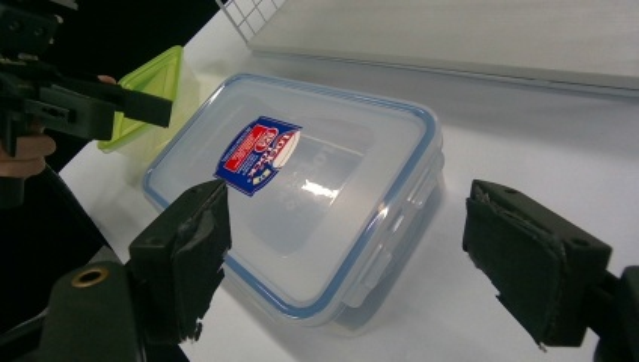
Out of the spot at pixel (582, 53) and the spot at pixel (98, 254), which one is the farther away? The spot at pixel (98, 254).
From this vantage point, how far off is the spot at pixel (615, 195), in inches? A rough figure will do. 7 inches.
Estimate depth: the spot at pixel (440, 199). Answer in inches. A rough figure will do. 8 inches.
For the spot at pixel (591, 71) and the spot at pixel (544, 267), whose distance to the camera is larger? The spot at pixel (591, 71).
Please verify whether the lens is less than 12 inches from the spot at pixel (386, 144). Yep.
